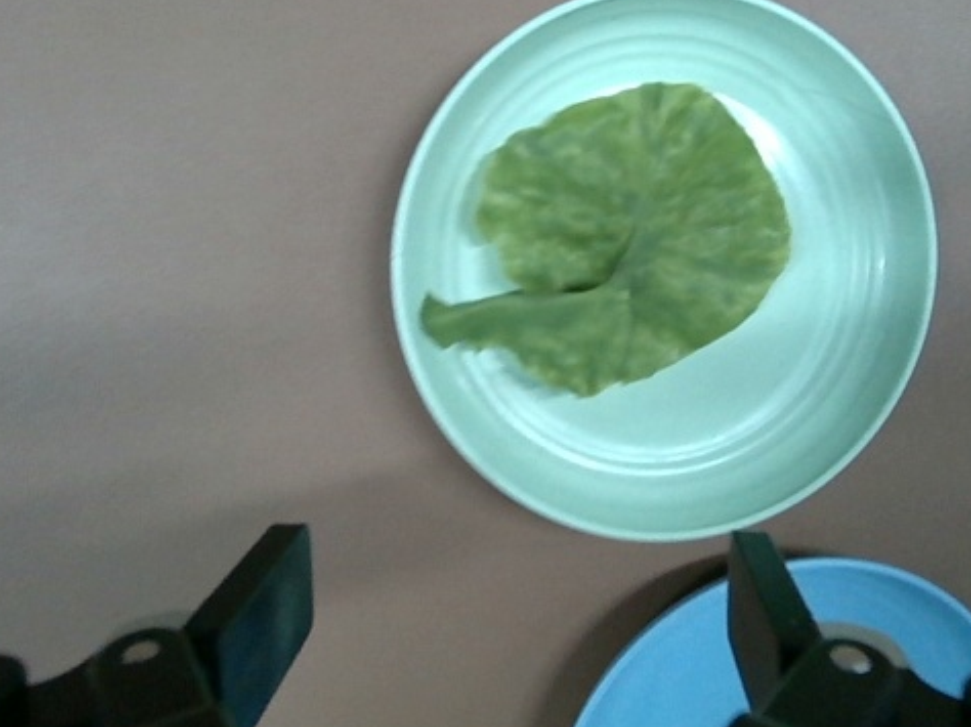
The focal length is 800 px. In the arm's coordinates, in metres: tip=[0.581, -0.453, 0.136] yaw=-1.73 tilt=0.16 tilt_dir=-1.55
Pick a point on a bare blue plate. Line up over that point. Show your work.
Bare blue plate: at (728, 697)
Going straight down, the gripper lands at: (490, 434)
Offset right in the image ≈ 0.094 m
Offset up in the image ≈ -0.119 m
Image right, in the arm's axes = (cos(yaw), sin(yaw)) = (cos(-1.73), sin(-1.73)) = (-0.159, -0.987)
Image up, in the arm's axes = (-sin(yaw), cos(yaw)) = (0.987, -0.159)
Move = offset right × image right + offset up × image up = 0.094 × (-0.159, -0.987) + (-0.119) × (0.987, -0.159) = (-0.132, -0.074) m
New position = tip + move = (0.581, -0.453) + (-0.132, -0.074) = (0.449, -0.527) m
Distance to move = √((-0.132)² + (-0.074)²) = 0.151 m
Lined up already (within 0.02 m)? 0.151 ≥ 0.02, so no
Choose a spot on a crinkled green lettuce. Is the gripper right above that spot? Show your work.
Crinkled green lettuce: at (627, 234)
Going straight down, the gripper lands at: (490, 434)
Offset right in the image ≈ 0.053 m
Offset up in the image ≈ 0.068 m
Image right, in the arm's axes = (cos(yaw), sin(yaw)) = (cos(-1.73), sin(-1.73)) = (-0.159, -0.987)
Image up, in the arm's axes = (-sin(yaw), cos(yaw)) = (0.987, -0.159)
Move = offset right × image right + offset up × image up = 0.053 × (-0.159, -0.987) + 0.068 × (0.987, -0.159) = (0.059, -0.063) m
New position = tip + move = (0.581, -0.453) + (0.059, -0.063) = (0.640, -0.516) m
Distance to move = √(0.059² + (-0.063)²) = 0.086 m
Lined up (within 0.02 m)? 0.086 ≥ 0.02, so no
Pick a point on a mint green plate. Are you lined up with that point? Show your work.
Mint green plate: at (873, 289)
Going straight down, the gripper lands at: (490, 434)
Offset right in the image ≈ 0.150 m
Offset up in the image ≈ 0.045 m
Image right, in the arm's axes = (cos(yaw), sin(yaw)) = (cos(-1.73), sin(-1.73)) = (-0.159, -0.987)
Image up, in the arm's axes = (-sin(yaw), cos(yaw)) = (0.987, -0.159)
Move = offset right × image right + offset up × image up = 0.150 × (-0.159, -0.987) + 0.045 × (0.987, -0.159) = (0.021, -0.155) m
New position = tip + move = (0.581, -0.453) + (0.021, -0.155) = (0.602, -0.608) m
Distance to move = √(0.021² + (-0.155)²) = 0.156 m
Lined up (within 0.02 m)? 0.156 ≥ 0.02, so no
